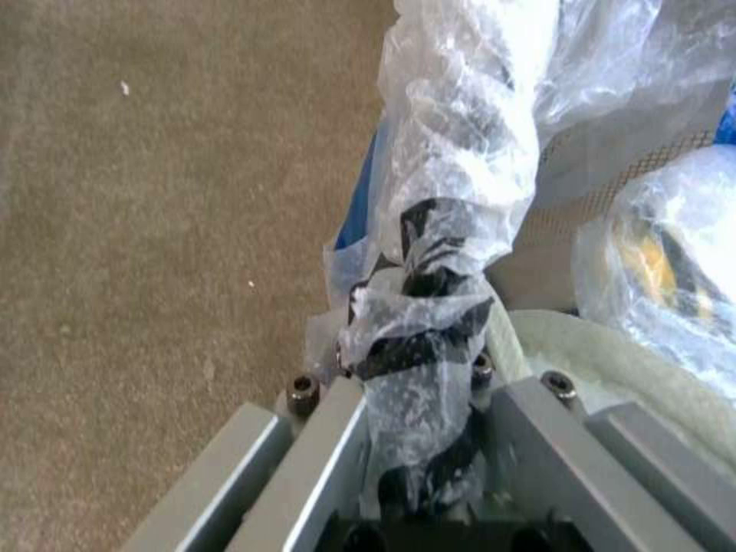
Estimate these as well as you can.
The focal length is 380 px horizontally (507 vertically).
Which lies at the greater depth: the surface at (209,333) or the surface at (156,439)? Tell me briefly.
The surface at (209,333), I'd say.
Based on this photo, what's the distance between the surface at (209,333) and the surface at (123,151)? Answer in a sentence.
My estimate is 19.5 cm.
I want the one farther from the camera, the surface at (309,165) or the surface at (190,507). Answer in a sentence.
My answer is the surface at (309,165).
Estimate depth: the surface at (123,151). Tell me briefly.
Roughly 40.9 cm from the viewpoint.
